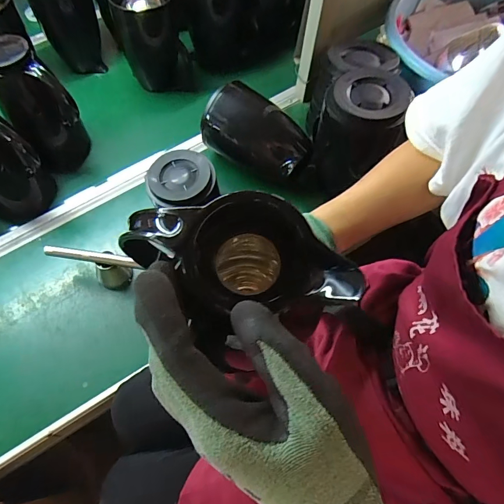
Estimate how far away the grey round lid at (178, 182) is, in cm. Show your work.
Endpoints: (145, 178), (216, 178)
Physical size ≈ 12.5 cm
Size in pixels = 216 - 145 = 71 px
Focal length ≈ 370 px
Distance from the camera = focal length * physical size / size in pixels = 370 * 12.5 / 71 = 65.1 cm
